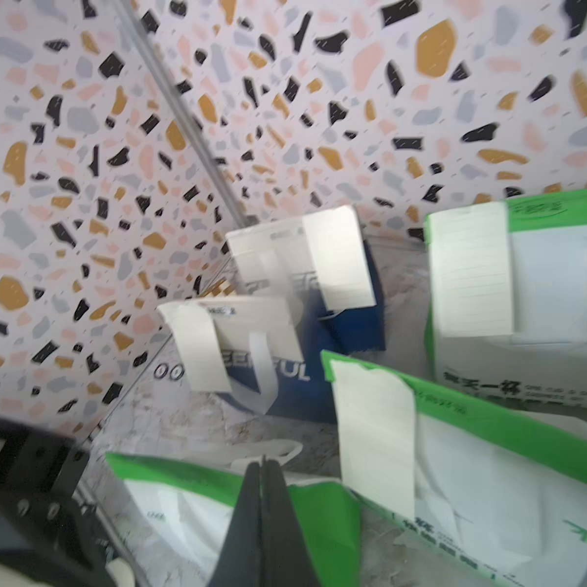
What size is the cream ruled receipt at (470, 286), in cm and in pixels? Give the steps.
Real span: about 13.7 cm
Edges: (466, 206), (474, 336)
Span in the image = sqrt((474 - 466)^2 + (336 - 206)^2) = 130 px
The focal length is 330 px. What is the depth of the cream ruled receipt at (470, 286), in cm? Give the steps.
Distance = focal length * real span / span in the image = 330 * 13.7 / 130 = 34.8 cm
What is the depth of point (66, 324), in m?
0.737
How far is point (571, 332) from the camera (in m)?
0.341
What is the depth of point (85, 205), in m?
0.724
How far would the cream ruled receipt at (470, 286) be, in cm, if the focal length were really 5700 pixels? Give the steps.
Distance = focal length * real span / span in the image = 5700 * 13.7 / 130 = 600.7 cm
